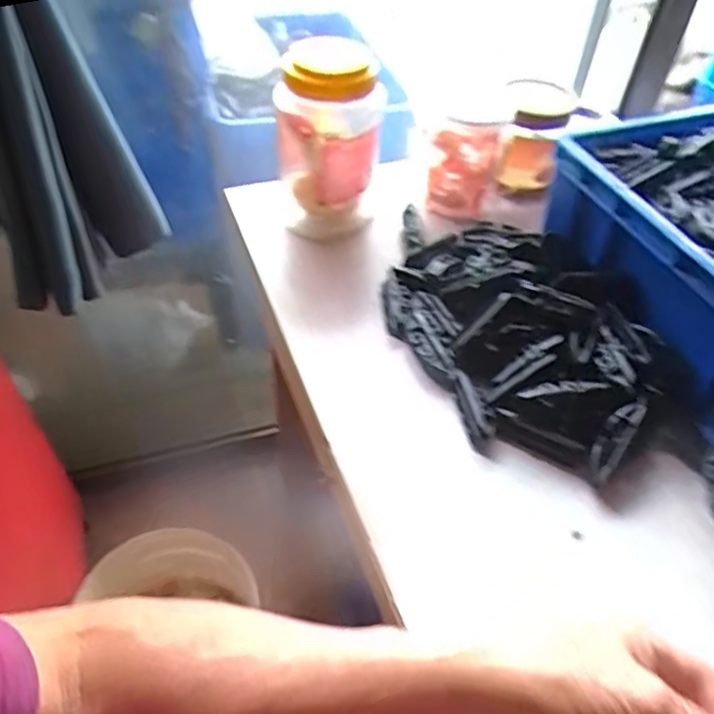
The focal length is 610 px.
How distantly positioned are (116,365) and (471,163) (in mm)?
993

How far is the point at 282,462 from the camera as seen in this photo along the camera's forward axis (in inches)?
51.73

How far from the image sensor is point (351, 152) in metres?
0.573

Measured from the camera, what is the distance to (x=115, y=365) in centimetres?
135.3

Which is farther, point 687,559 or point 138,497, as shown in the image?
point 138,497

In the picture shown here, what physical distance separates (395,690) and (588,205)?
42.3cm

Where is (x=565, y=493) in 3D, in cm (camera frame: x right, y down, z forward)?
(15.2, 10.0, 44.9)

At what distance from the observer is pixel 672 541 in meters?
0.424

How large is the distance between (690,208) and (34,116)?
25.37 inches

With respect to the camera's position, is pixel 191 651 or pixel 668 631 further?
pixel 668 631

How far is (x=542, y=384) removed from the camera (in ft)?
1.536

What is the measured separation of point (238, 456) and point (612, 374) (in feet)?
3.313

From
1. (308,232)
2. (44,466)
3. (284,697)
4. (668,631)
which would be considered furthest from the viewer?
(44,466)

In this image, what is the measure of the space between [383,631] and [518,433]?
20.3 centimetres

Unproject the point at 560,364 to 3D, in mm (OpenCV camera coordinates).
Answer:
(160, 6, 484)

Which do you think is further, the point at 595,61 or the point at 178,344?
the point at 178,344

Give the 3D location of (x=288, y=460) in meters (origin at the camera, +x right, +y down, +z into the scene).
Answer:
(-0.145, 0.221, 1.305)

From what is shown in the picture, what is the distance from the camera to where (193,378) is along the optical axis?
144.0 centimetres

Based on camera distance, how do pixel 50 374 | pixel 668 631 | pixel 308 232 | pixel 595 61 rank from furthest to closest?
pixel 50 374 → pixel 595 61 → pixel 308 232 → pixel 668 631

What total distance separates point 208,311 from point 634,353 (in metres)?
1.161

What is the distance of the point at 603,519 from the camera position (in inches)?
17.15

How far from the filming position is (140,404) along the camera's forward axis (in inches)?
54.61

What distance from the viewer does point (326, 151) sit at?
21.91 inches
